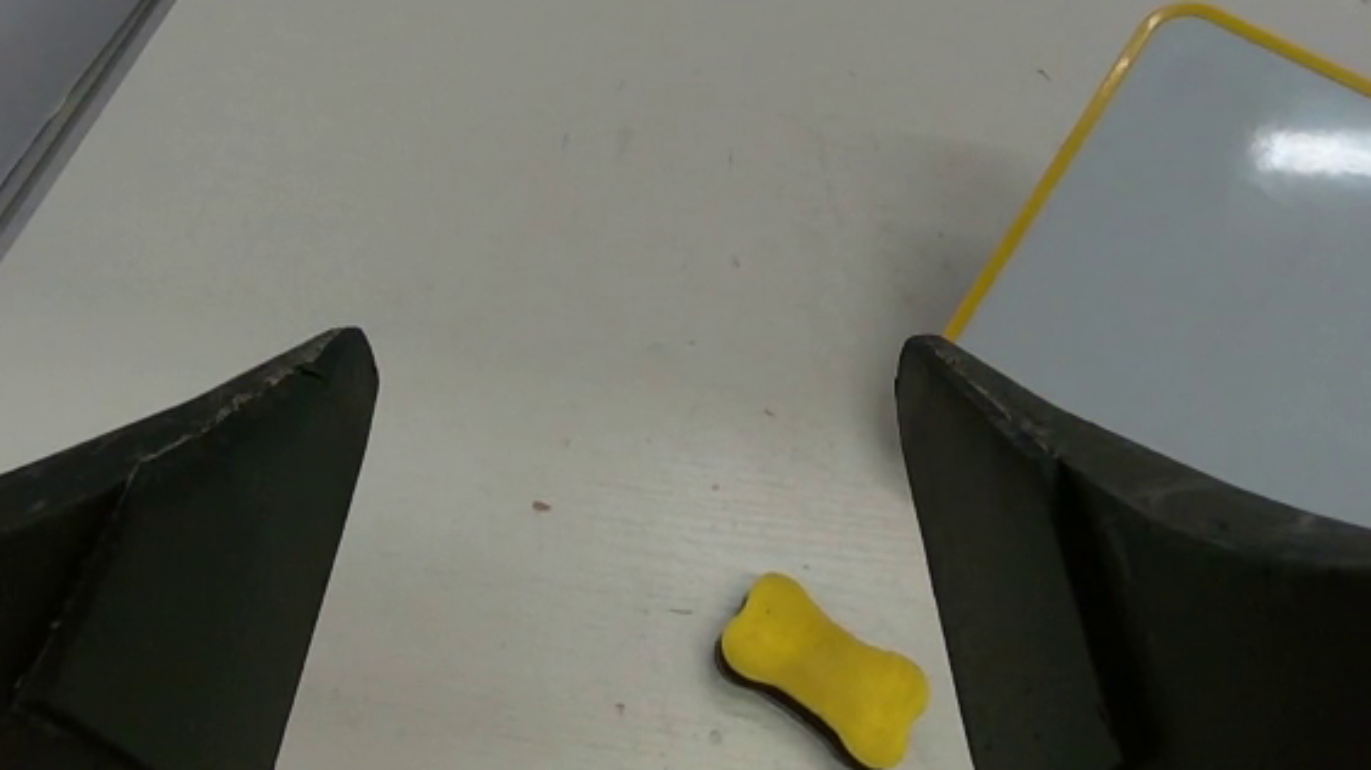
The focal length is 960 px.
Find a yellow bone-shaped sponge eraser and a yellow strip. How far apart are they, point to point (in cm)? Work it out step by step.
Yellow bone-shaped sponge eraser: at (859, 688), depth ≈ 33.3 cm
Yellow strip: at (1160, 18), depth ≈ 38.2 cm
Difference in the image plane ≈ 28.1 cm
Depth difference = 38.2 - 33.3 = 4.9 cm
Straight-line distance = √(difference in the image plane² + depth difference²) = √(28.1² + 4.9²) = 28.5 cm
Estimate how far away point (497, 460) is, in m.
0.39
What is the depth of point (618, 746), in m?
0.33
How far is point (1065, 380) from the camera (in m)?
0.38
